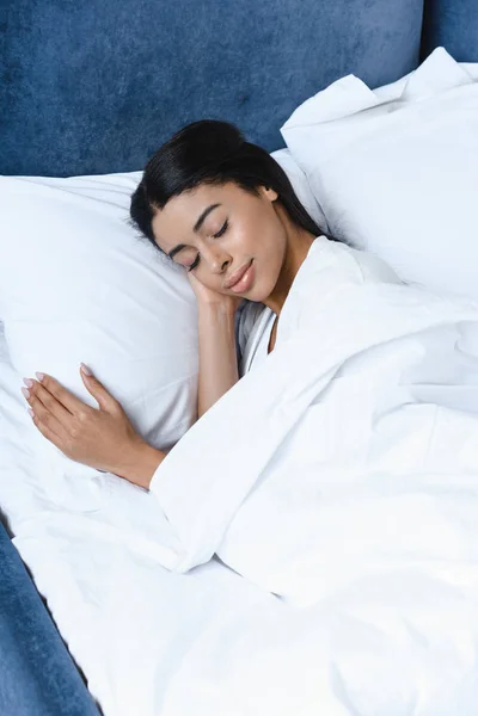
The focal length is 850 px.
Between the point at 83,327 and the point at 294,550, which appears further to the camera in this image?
the point at 83,327

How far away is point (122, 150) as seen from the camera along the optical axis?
4.79 ft

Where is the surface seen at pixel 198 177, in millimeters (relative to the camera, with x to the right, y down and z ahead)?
(-58, -264, 1242)

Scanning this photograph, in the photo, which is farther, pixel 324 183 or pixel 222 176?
pixel 324 183

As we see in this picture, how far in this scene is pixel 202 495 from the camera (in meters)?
1.07

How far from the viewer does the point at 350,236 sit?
149 centimetres

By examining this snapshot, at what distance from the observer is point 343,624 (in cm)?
86

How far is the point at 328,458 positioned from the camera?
3.34 ft

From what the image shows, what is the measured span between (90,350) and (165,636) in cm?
45

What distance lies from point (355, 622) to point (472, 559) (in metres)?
0.14

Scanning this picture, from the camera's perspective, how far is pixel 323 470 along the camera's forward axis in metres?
1.02

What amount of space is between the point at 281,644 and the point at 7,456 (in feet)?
1.78

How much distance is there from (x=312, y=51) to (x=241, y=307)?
1.82 feet

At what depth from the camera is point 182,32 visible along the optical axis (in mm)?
1438

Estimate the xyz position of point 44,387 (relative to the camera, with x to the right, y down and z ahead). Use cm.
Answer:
(-28, 4, 122)

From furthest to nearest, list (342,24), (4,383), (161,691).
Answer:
(342,24) > (4,383) > (161,691)

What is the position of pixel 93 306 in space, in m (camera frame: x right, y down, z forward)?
(-0.21, -0.07, 1.22)

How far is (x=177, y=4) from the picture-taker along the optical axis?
1.41 m

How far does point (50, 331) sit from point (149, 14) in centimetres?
57

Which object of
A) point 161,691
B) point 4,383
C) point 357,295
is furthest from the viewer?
point 4,383

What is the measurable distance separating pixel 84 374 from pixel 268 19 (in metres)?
0.77

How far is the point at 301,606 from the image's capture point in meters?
0.96

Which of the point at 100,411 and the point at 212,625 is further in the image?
the point at 100,411
